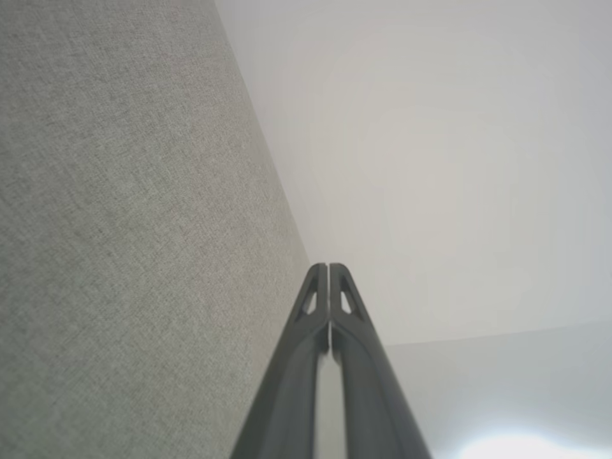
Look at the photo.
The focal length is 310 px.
the depth at the point at (251,378)? Round it. Say it as you would aloud.
ten inches
Give me the direct distance from the point at (32,388) to the point at (66,421). Round it. Say it as you would aloud.
one inch
How far is the point at (198,150) beyond the point at (137,162) as seen from the camera? Round it. Say it as you would aloud.
two inches
